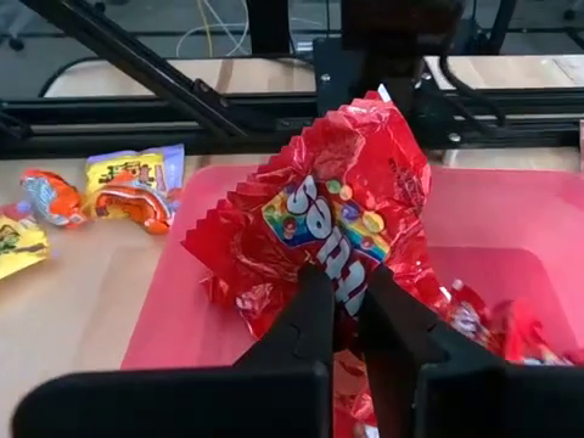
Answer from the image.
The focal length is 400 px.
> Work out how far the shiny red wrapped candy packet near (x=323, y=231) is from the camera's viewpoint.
~106 millimetres
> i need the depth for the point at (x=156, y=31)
~2643 millimetres
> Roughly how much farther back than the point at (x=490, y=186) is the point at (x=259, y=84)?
~206 millimetres
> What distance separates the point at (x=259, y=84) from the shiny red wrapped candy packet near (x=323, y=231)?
~381 millimetres
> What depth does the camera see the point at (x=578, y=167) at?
~339 millimetres
